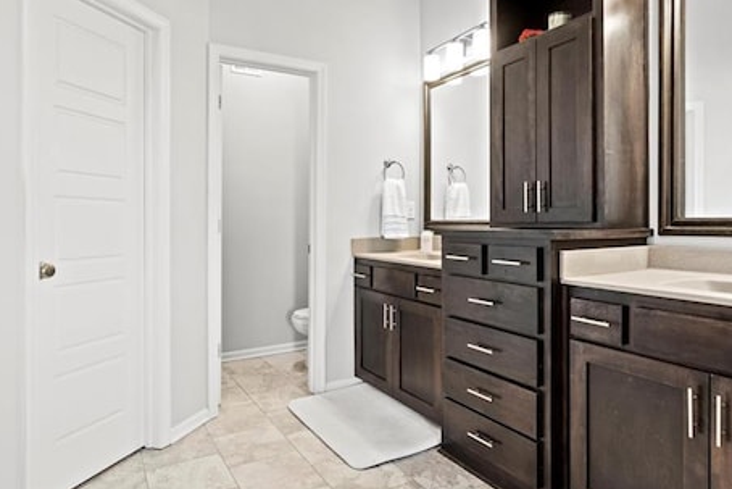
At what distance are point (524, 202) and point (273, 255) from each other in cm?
235

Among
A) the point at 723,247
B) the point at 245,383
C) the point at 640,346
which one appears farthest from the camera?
the point at 245,383

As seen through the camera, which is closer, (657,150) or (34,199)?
(34,199)

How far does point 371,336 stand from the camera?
3167 millimetres

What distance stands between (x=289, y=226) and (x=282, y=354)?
1061 millimetres

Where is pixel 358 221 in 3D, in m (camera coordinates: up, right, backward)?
(0.15, -0.05, -3.31)

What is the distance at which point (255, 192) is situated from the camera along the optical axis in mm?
4034

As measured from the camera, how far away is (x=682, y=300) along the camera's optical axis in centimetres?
152

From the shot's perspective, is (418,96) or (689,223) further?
(418,96)

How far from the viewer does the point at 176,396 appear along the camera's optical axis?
2511 millimetres

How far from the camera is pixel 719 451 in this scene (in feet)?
4.77

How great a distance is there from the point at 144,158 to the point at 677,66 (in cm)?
238

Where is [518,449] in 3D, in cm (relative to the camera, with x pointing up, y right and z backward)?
(-79, 59, -199)

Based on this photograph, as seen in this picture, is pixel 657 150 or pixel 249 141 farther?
pixel 249 141

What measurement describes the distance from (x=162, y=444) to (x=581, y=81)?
2502 millimetres

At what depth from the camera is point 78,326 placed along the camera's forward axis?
6.71 feet

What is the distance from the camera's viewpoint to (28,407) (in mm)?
1736

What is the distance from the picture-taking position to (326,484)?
2.10m

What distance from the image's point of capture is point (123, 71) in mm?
2200

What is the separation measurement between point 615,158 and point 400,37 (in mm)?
1922

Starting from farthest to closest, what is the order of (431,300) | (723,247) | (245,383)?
(245,383) > (431,300) > (723,247)

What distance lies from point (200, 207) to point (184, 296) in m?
0.47

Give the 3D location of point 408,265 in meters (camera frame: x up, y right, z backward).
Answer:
(-0.11, 0.23, -2.78)
